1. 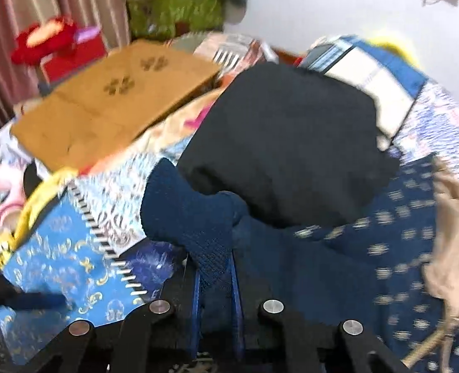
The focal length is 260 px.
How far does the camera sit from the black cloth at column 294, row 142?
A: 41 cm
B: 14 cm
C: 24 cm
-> C
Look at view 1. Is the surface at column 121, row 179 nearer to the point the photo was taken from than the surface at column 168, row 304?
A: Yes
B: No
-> B
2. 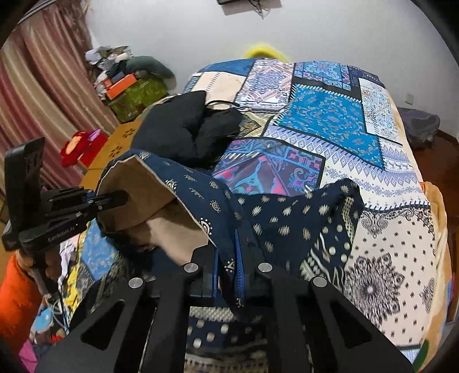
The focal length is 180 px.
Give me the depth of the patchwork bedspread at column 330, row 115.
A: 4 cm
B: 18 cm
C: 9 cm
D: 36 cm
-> D
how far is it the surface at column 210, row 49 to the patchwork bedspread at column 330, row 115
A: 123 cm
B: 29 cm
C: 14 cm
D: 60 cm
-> A
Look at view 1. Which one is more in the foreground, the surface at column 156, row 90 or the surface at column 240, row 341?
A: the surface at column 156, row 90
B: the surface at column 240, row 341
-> B
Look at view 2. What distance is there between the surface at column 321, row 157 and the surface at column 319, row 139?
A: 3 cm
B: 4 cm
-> B
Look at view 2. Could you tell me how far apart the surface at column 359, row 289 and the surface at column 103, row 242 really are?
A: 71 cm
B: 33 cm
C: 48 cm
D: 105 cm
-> C
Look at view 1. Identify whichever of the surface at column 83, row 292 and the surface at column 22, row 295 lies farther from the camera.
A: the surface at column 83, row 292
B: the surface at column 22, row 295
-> A
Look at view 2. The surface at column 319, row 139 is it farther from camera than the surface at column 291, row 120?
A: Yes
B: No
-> B
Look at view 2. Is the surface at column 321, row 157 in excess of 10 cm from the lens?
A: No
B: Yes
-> B
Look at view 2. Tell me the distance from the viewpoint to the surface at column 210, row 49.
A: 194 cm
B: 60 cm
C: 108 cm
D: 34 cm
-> C
